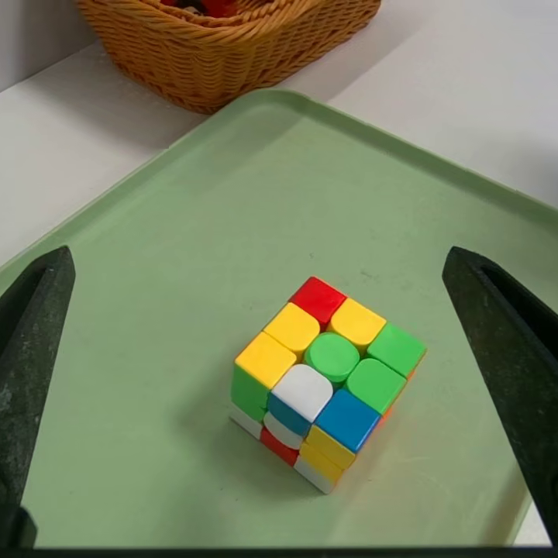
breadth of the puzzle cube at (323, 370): 2.1 in
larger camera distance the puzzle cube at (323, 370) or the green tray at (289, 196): the green tray
